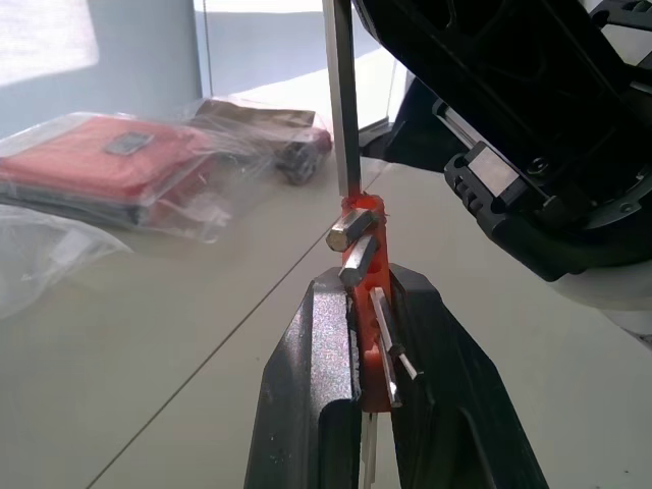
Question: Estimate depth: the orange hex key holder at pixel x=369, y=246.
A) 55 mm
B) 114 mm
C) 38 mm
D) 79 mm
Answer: D)

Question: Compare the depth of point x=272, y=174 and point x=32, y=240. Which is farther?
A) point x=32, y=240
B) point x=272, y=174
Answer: B)

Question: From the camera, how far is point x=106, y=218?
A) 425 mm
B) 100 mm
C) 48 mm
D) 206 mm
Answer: A)

